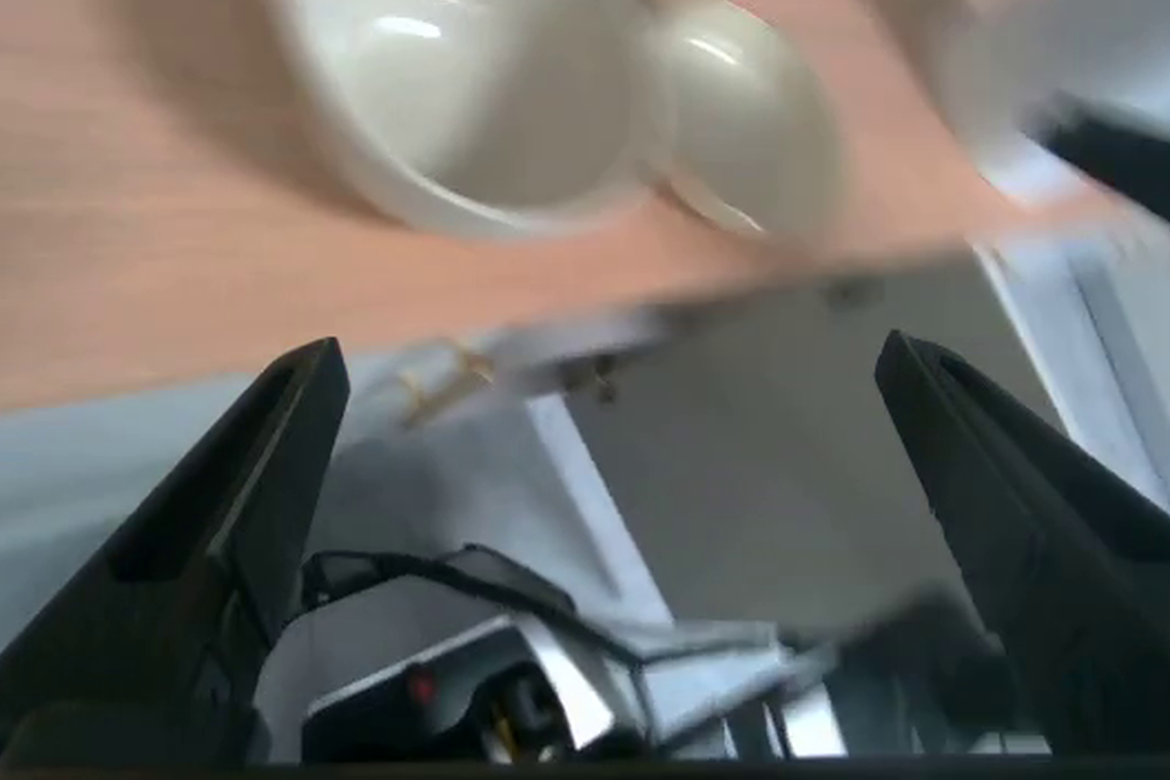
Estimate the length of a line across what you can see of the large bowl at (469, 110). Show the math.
Physical size ≈ 13.1 cm
Endpoints: (315, 110), (661, 110)
Size in the image = 661 - 315 = 346 px
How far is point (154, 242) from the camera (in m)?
0.23
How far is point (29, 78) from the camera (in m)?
0.23
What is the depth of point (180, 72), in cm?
25.6
